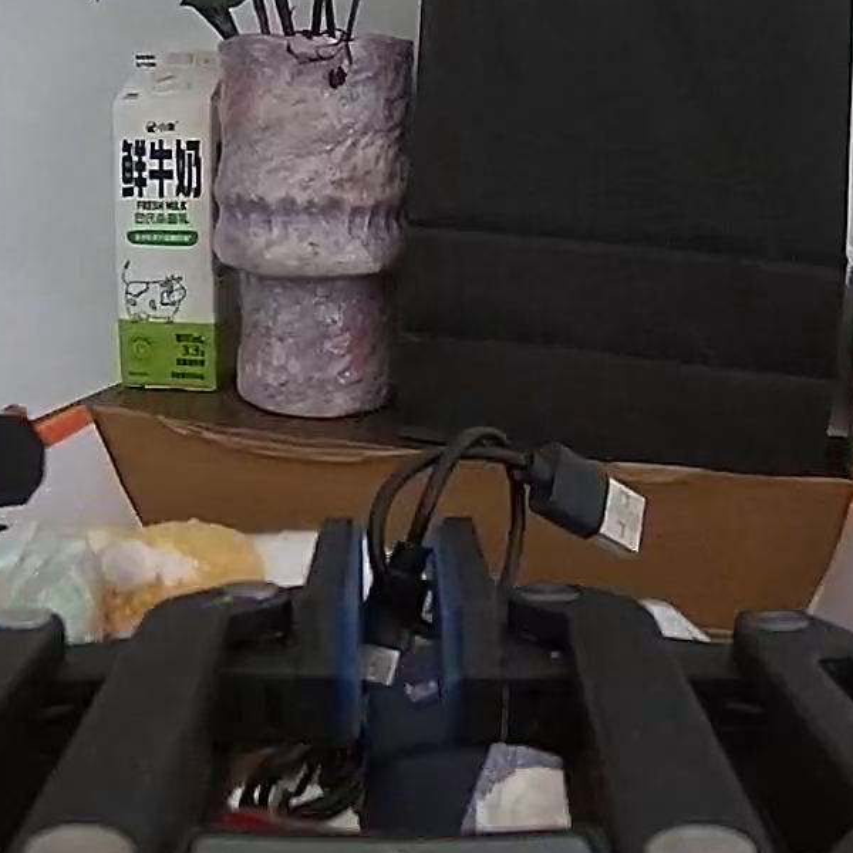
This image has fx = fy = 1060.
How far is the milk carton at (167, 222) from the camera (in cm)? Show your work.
True size ≈ 22.9 cm
Edges: (163, 54), (172, 387)
Apparent size = sqrt((172 - 163)^2 + (387 - 54)^2) = 333 px
Depth = focal length * true size / apparent size = 1060 * 22.9 / 333 = 72.9 cm
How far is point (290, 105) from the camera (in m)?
0.62
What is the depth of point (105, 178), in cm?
83.3
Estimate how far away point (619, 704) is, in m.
0.08
